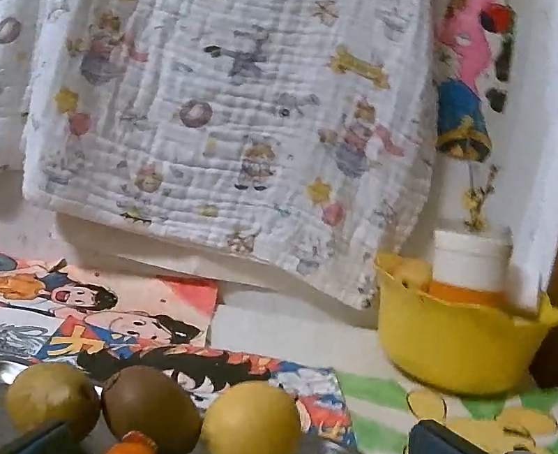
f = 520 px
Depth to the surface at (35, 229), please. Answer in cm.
62.2 cm
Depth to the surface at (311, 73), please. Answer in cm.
57.4 cm
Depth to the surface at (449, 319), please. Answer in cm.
44.5 cm
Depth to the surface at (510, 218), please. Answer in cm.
62.6 cm
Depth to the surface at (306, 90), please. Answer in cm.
57.7 cm
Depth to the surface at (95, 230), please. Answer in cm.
59.9 cm
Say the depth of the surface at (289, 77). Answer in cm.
57.7 cm
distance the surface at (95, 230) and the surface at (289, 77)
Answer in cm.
28.8 cm
